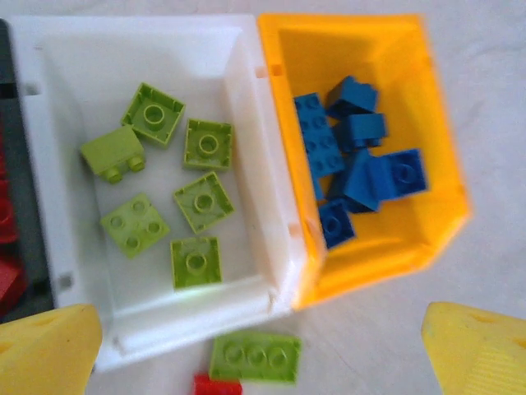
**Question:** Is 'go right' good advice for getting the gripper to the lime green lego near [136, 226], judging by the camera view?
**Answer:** No

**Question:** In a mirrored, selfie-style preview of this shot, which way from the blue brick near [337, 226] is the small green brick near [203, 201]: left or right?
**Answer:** Right

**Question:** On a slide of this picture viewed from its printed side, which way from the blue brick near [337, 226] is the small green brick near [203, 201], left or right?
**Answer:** Left

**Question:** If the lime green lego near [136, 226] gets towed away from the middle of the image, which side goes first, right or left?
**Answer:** Left

